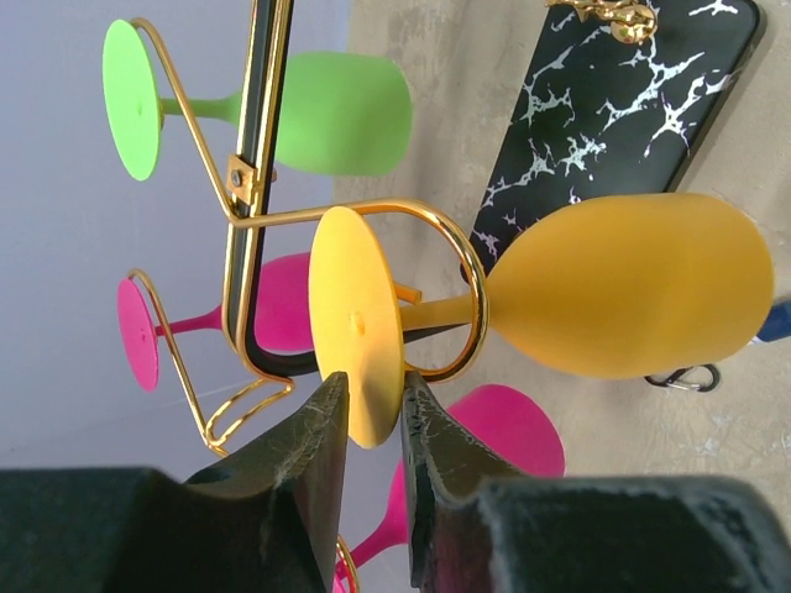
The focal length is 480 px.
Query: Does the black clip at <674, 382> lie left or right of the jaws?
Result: right
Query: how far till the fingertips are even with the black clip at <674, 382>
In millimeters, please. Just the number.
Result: 113
